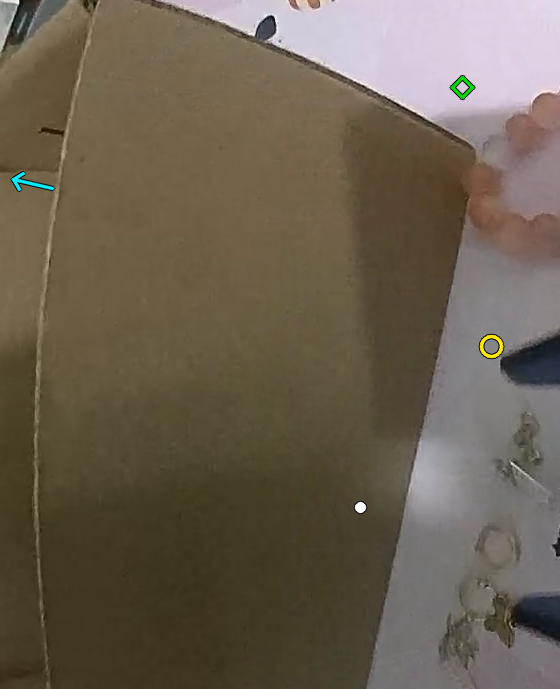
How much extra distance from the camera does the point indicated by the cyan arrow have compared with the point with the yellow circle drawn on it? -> ~5.0 in
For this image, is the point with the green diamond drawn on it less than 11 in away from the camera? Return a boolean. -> true
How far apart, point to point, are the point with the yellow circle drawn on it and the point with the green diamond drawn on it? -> ~3.2 in
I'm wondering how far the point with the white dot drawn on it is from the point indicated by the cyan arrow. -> ~9.4 in
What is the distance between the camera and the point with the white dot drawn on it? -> ~6.4 in
